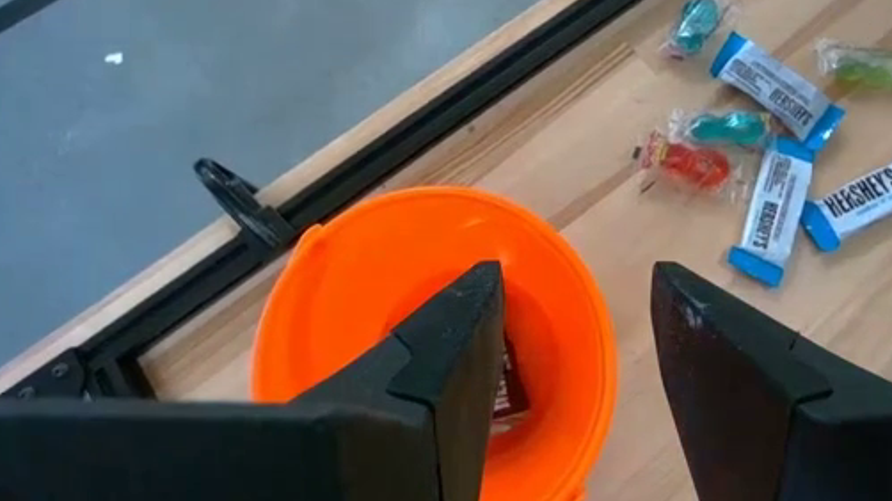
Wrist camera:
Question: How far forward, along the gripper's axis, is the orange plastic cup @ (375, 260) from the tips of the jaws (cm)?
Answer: 14.4 centimetres.

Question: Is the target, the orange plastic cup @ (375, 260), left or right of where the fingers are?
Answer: Left.

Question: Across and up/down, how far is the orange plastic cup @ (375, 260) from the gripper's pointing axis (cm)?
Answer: Left by 8.3 centimetres, down by 6.6 centimetres.

